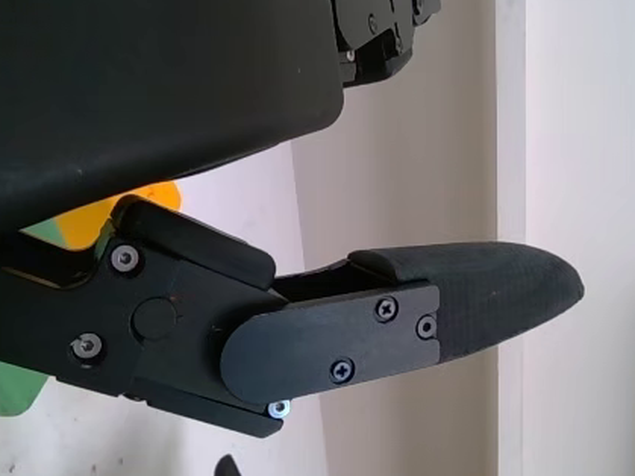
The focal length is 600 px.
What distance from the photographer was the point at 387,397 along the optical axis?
65.2 centimetres

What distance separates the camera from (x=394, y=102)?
0.57 m

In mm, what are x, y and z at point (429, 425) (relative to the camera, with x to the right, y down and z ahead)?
(126, 211, 669)

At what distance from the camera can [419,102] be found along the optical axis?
0.57m

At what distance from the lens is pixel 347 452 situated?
66.9cm

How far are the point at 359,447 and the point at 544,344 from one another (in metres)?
0.25

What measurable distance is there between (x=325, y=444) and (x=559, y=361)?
0.967 ft

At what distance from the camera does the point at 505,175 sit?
57.3 cm

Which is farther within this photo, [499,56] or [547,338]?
[547,338]

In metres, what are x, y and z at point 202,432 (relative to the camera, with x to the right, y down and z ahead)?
(-0.075, 0.127, 0.382)

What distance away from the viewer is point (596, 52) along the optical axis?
0.61 meters

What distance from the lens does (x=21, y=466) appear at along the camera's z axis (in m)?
0.22

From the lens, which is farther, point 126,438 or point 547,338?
point 547,338

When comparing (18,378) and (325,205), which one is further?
(325,205)

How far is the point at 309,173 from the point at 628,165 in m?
0.34

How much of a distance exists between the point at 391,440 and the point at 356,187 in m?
0.29

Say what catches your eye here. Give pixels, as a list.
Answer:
- yellow block (102,217)

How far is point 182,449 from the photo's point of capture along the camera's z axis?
0.35 m
